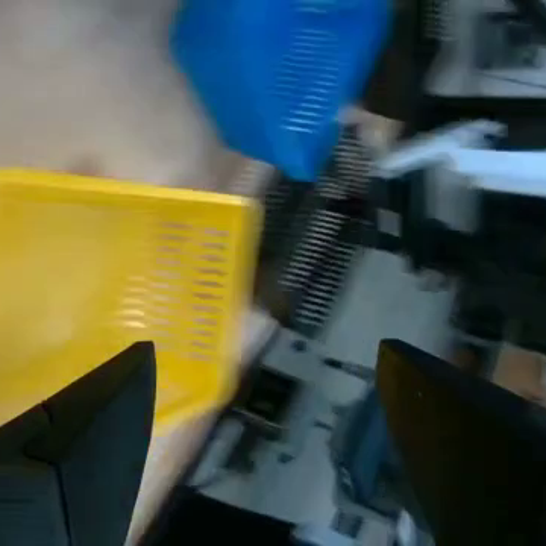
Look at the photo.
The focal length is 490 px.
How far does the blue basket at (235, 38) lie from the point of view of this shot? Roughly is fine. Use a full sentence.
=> The camera sees the blue basket at (235, 38) at a depth of 9 inches.
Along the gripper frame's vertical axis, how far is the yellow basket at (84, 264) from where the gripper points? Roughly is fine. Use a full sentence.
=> In the tool frame, the vertical correction needed to align with the yellow basket at (84, 264) is 1 inch down.
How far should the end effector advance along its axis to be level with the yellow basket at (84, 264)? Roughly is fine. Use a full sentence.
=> Along the gripper's pointing direction, the yellow basket at (84, 264) lies ahead of the fingertips by 5 inches.
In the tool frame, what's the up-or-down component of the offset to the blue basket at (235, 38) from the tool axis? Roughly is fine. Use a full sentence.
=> In the wrist camera image, the vertical offset of the blue basket at (235, 38) from the gripper's pointing line is 3 inches up.
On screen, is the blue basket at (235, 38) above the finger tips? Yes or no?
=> Yes.
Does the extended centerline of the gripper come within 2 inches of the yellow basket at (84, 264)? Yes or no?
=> no
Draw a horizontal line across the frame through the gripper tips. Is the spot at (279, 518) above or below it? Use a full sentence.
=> The spot at (279, 518) appears below the gripper tips in the frame.
